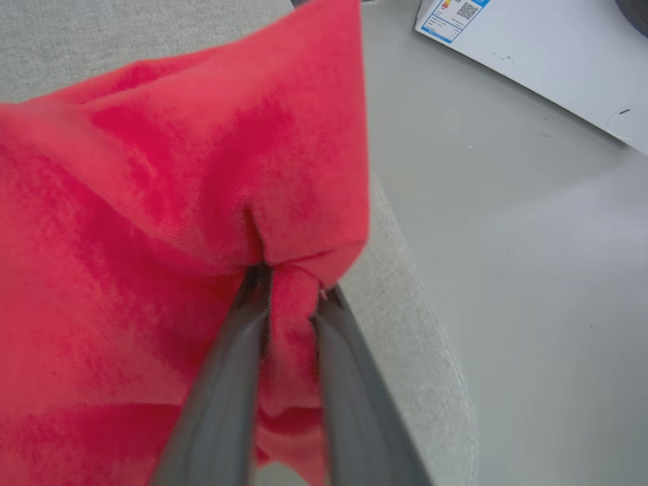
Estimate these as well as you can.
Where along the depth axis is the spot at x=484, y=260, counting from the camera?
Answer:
About 55.6 cm from the camera.
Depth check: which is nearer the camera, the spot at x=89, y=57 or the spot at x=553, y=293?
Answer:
It's the spot at x=89, y=57.
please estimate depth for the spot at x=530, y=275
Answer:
56.9 cm.
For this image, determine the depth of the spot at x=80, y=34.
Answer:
About 13.9 cm from the camera.
